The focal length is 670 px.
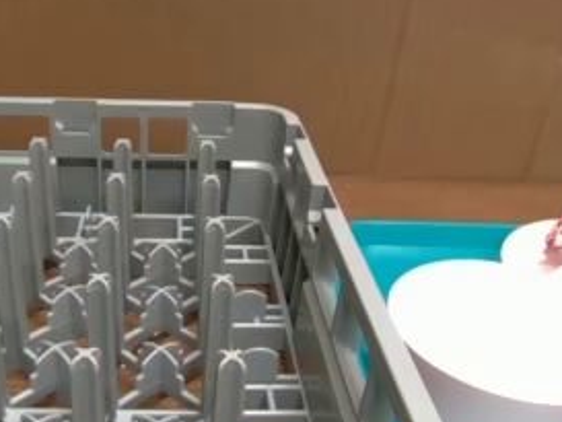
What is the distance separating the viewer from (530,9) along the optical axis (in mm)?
588

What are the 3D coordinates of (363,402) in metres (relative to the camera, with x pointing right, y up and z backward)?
(0.029, -0.070, -0.247)

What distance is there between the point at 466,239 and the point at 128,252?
0.25 metres

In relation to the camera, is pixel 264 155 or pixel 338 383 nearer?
pixel 338 383

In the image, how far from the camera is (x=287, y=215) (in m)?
0.43

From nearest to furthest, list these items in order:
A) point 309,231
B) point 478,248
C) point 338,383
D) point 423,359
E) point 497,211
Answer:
point 338,383, point 423,359, point 309,231, point 478,248, point 497,211

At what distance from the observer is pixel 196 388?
1.124ft

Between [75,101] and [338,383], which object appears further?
[75,101]

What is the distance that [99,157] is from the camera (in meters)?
0.46

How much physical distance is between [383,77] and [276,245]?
0.712ft

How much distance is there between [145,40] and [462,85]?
0.901ft

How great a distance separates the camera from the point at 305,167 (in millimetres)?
381

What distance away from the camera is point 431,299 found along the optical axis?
390mm

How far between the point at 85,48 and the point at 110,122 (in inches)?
5.37

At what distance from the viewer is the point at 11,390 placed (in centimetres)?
32.5

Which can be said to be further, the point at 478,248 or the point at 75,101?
the point at 478,248

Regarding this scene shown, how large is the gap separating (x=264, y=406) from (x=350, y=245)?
0.313 ft

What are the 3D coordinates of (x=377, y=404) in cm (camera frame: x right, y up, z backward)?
(3.3, -6.8, -23.8)

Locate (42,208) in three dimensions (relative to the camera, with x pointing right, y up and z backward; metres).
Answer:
(-0.154, 0.002, -0.417)

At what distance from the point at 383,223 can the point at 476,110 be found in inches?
6.86

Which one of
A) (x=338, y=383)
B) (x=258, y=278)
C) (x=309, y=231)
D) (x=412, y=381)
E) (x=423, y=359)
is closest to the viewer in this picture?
(x=412, y=381)

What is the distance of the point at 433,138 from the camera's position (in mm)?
633

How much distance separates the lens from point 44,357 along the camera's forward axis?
317 millimetres
